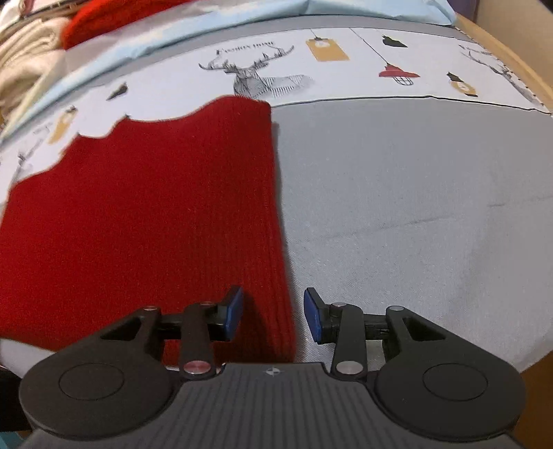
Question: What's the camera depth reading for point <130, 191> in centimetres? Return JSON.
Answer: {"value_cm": 21.5}

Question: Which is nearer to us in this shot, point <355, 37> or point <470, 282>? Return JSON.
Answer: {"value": "point <470, 282>"}

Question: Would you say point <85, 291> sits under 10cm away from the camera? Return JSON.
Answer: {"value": false}

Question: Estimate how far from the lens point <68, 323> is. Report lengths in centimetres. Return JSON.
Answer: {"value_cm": 15.3}

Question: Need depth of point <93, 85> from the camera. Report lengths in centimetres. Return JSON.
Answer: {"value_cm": 49.0}

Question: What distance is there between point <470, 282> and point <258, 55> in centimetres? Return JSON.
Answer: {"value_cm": 47.1}

